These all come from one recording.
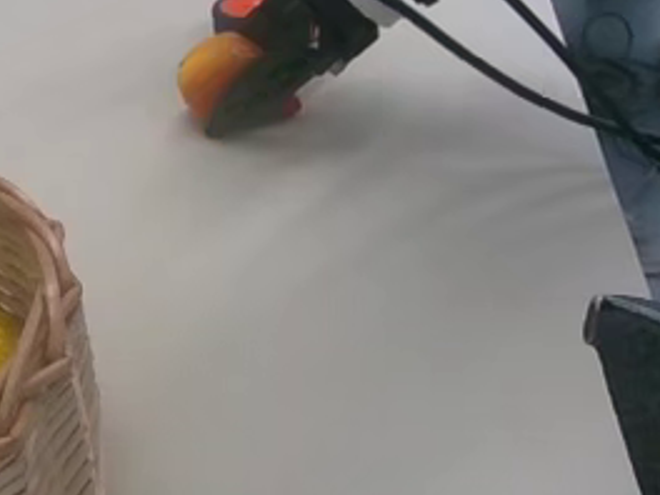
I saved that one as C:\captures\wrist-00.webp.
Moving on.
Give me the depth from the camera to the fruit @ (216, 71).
52.9cm
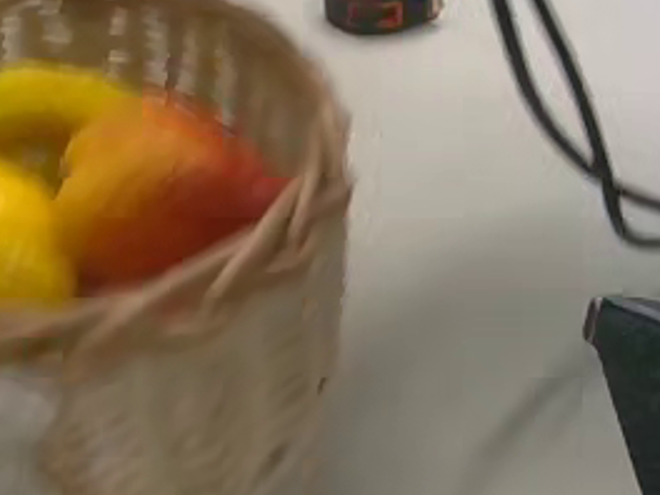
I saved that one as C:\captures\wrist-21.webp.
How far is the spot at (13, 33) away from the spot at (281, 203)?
17.2cm
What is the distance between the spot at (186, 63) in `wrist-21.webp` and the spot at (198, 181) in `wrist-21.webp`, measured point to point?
9.0cm
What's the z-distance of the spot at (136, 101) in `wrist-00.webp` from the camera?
58.6cm
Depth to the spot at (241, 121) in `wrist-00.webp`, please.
54.8cm
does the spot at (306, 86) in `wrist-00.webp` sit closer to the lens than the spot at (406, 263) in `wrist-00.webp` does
No
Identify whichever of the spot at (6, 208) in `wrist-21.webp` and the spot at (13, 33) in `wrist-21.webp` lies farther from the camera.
The spot at (13, 33) in `wrist-21.webp`
